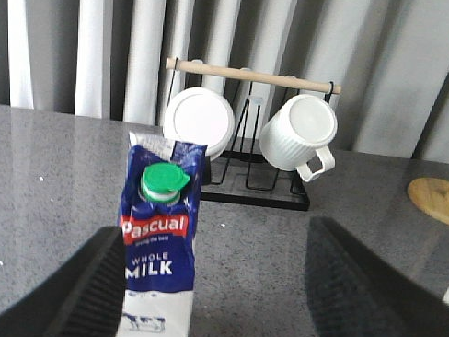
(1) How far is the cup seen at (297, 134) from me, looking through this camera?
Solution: It's 576 mm away.
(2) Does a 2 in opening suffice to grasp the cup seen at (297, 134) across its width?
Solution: No.
